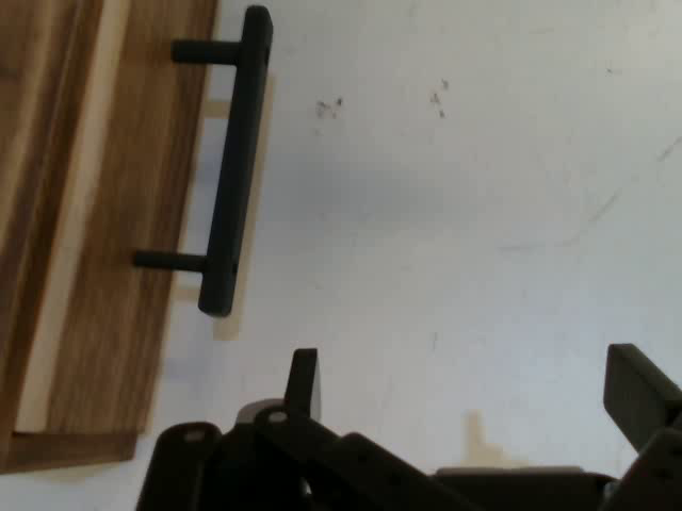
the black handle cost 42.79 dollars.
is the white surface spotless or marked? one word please marked
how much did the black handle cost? it cost 42.79 dollars.
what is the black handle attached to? the wooden piece on the left
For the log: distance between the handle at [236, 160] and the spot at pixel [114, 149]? roughly 6.3cm
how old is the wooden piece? can't tell its age from the photo.
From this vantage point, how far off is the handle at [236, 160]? roughly 35.5cm
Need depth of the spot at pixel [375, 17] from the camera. roughly 44.0cm
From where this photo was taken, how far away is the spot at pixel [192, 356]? roughly 40.4cm
